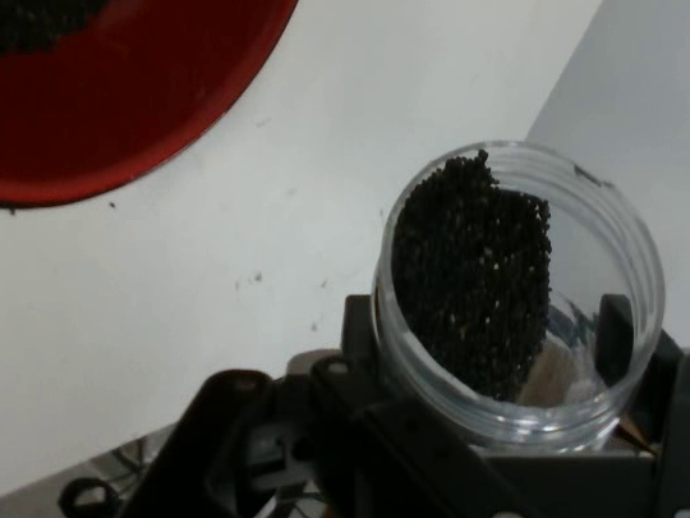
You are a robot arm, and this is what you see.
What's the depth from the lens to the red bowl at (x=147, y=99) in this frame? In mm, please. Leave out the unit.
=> 245
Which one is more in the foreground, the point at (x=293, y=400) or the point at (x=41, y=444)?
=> point at (x=293, y=400)
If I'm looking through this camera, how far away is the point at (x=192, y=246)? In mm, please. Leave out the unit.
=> 400
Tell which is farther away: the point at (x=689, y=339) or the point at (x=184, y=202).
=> point at (x=689, y=339)
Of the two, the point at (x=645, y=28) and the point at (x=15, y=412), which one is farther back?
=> point at (x=645, y=28)
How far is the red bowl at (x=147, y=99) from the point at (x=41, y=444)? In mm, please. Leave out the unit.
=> 219
